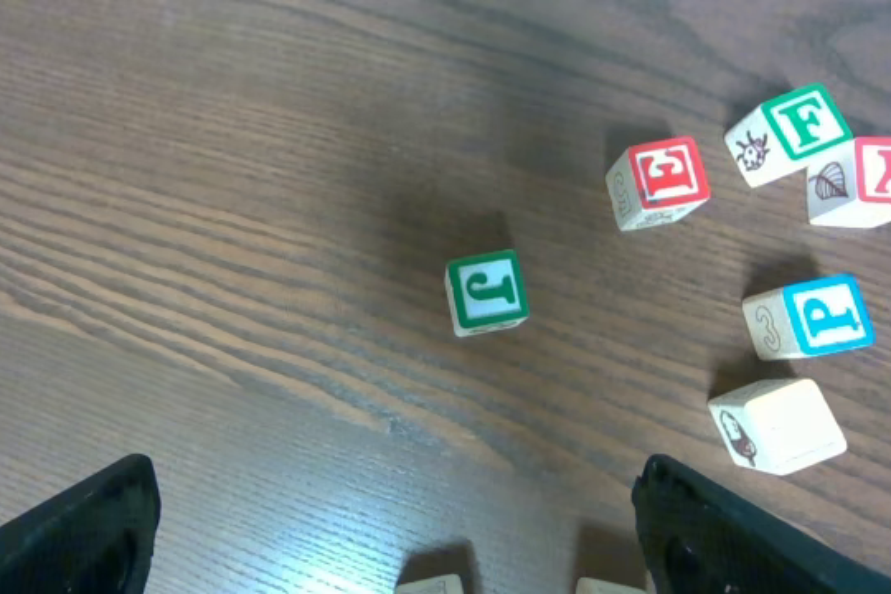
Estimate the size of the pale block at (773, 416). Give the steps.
Real span ≈ 3.6 cm
Edge pixels: (760, 381), (795, 470)
Apparent span = sqrt((795 - 760)^2 + (470 - 381)^2) = 96 px
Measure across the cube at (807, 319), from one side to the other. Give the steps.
Real span ≈ 2.9 cm
Edge pixels: (800, 285), (816, 355)
Apparent span = sqrt((816 - 800)^2 + (355 - 285)^2) = 72 px
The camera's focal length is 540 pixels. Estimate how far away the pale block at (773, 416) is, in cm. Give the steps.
Distance = focal length * real span / apparent span = 540 * 3.6 / 96 = 20.2 cm
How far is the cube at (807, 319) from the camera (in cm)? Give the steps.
Distance = focal length * real span / apparent span = 540 * 2.9 / 72 = 21.8 cm
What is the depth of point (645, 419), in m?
0.24
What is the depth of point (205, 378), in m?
0.26
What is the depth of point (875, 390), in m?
0.24
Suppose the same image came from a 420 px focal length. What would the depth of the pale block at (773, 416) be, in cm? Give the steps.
Distance = focal length * real span / apparent span = 420 * 3.6 / 96 = 15.8 cm
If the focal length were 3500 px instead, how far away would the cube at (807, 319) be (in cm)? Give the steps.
Distance = focal length * real span / apparent span = 3500 * 2.9 / 72 = 141.0 cm
